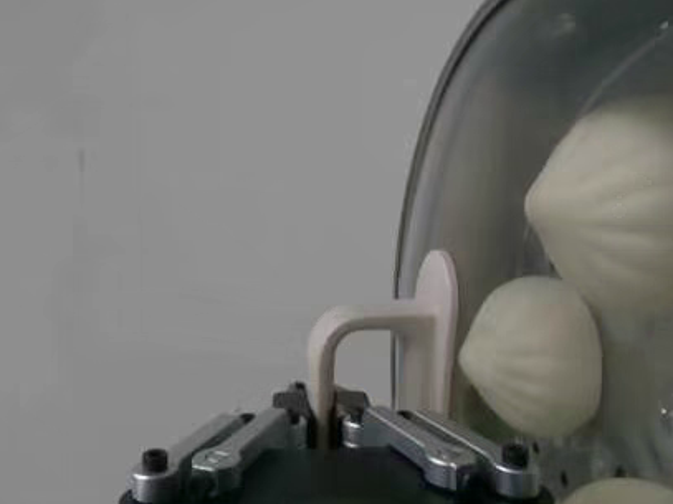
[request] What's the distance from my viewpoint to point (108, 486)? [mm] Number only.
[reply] 475
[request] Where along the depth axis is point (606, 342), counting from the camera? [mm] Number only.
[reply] 252
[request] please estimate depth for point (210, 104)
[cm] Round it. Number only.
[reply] 46
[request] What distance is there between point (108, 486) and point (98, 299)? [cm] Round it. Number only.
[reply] 17
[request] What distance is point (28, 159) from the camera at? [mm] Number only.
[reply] 451
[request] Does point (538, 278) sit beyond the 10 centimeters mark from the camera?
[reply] Yes.
